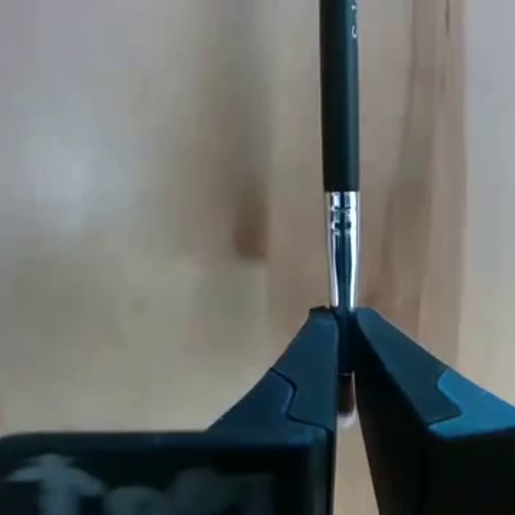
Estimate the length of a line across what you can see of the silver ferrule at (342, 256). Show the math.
Physical size ≈ 2.5 cm
Edges: (342, 192), (342, 306)
Size in pixels = 306 - 192 = 114 px
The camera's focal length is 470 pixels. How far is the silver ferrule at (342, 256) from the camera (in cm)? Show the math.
Distance from the camera = focal length × physical size / size in pixels = 470 × 2.5 / 114 = 10.3 cm
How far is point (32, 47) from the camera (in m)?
0.096
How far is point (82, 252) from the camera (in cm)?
10.2
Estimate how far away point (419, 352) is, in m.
0.081
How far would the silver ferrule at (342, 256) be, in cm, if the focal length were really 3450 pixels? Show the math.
Distance from the camera = focal length × physical size / size in pixels = 3450 × 2.5 / 114 = 75.7 cm
